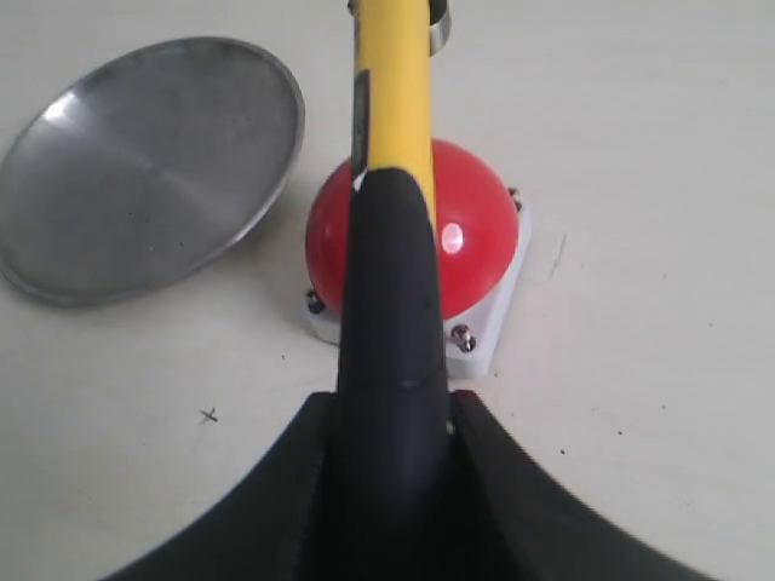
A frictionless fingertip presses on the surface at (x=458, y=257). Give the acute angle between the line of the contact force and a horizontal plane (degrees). roughly 44 degrees
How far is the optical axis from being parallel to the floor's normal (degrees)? roughly 32 degrees
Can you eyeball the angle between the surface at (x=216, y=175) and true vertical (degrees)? roughly 86 degrees
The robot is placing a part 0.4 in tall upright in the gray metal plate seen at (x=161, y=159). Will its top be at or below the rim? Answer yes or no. yes
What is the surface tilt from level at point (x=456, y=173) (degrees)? roughly 30 degrees
